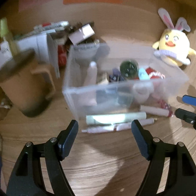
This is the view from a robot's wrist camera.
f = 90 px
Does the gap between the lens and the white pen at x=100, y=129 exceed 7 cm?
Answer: yes
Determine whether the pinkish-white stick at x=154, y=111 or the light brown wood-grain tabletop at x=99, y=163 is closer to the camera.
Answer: the light brown wood-grain tabletop
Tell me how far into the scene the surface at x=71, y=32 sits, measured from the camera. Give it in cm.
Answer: about 21.4 cm
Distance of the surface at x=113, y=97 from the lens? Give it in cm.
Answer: about 13.2 cm
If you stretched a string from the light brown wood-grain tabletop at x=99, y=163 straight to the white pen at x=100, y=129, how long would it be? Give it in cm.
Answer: about 5.5 cm
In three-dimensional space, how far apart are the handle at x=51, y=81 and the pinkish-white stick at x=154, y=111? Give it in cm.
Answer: about 19.3 cm
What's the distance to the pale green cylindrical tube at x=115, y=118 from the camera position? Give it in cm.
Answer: about 15.0 cm
